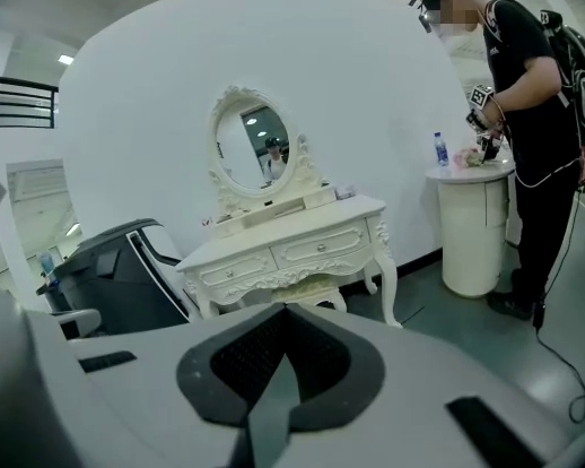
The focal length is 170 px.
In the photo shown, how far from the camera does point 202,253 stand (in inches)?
31.57

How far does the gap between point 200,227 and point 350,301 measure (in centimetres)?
117.4

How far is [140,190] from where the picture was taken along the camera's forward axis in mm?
931

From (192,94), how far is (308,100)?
731mm

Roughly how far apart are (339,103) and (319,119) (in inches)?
6.39

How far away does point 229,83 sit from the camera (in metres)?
0.768

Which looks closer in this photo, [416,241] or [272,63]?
[272,63]

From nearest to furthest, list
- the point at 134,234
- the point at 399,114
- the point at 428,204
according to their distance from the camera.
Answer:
the point at 134,234
the point at 399,114
the point at 428,204

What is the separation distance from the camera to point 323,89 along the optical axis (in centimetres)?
80.4

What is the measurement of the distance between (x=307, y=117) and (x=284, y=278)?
0.888 m

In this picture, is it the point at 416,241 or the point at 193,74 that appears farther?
the point at 416,241

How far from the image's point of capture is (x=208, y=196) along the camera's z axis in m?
0.983

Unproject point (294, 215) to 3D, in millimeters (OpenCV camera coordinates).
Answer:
(10, -99, 905)

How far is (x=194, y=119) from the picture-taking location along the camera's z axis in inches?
32.51

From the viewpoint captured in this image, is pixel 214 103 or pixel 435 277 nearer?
pixel 214 103

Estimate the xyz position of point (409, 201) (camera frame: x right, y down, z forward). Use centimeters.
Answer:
(79.8, -20.9, 103.2)

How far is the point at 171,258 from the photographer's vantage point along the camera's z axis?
35.29 inches

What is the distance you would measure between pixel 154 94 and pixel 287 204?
1206 mm

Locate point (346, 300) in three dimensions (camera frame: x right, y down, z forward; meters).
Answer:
(0.402, 0.496, 1.221)

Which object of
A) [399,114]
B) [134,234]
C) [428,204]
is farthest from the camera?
[428,204]

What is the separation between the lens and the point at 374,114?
849mm

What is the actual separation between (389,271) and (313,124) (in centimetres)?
87.1

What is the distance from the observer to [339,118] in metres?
0.862
